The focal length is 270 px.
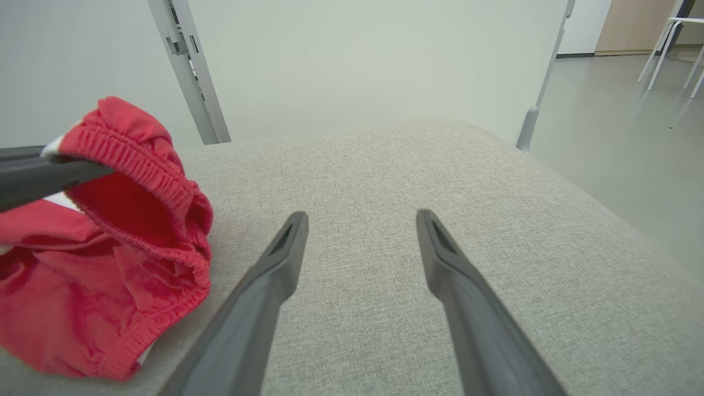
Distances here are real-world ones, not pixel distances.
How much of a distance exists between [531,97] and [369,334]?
3.233 ft

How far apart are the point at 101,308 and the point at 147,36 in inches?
25.76

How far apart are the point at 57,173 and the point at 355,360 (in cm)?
18.1

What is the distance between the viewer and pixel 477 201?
0.28 metres

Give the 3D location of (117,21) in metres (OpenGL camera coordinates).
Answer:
(-0.503, 0.377, -0.553)

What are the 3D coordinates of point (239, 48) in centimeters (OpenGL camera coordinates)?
(-26.1, 34.4, -62.0)

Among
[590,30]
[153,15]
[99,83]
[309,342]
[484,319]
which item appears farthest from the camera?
[590,30]

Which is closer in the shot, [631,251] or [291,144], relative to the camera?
[631,251]

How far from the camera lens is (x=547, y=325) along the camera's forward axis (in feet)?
0.59

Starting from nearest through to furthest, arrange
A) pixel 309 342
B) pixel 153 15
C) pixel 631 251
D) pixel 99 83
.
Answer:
pixel 309 342
pixel 631 251
pixel 153 15
pixel 99 83

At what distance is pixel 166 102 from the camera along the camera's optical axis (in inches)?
26.07

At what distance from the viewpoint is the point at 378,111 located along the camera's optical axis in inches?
30.59

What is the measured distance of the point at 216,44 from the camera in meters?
0.61

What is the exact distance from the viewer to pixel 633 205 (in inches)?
35.63

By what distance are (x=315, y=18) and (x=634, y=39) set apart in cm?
398.8

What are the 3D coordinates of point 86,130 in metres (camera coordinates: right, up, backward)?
(-0.124, 0.031, -0.121)

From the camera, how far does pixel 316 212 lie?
0.887 feet

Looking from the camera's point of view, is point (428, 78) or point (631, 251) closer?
point (631, 251)

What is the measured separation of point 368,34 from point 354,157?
1.494 ft

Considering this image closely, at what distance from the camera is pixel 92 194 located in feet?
0.46

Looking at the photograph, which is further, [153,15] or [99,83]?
[99,83]

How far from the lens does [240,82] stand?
660mm

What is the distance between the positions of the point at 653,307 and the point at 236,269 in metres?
0.32
